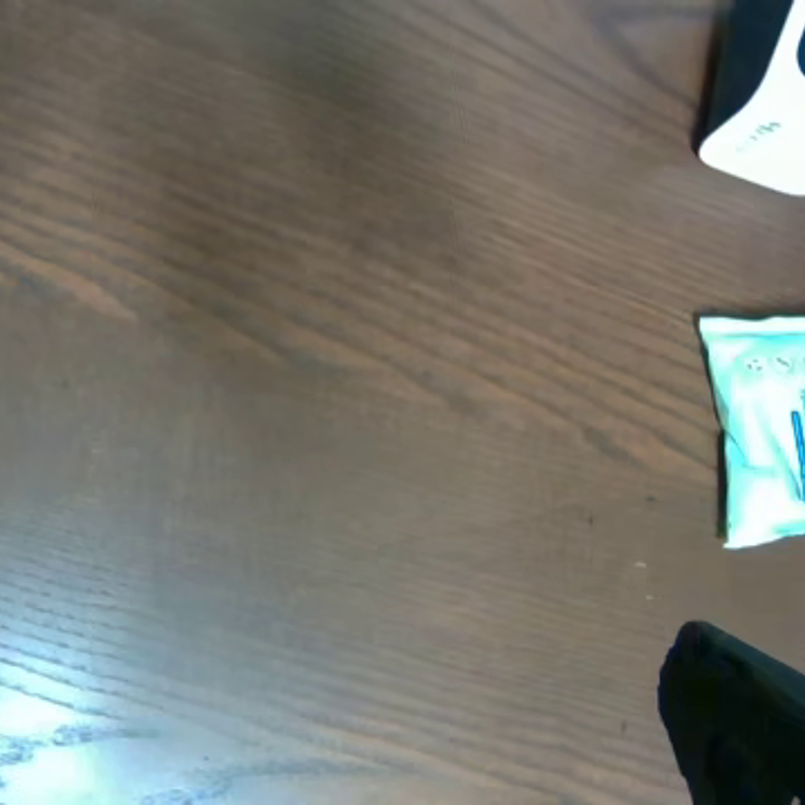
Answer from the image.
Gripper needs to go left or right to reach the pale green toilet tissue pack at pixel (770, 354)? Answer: Right
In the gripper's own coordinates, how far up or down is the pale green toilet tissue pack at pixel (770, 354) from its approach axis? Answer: Down 0.089 m
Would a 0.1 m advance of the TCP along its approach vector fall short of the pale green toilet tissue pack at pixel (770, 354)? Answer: Yes
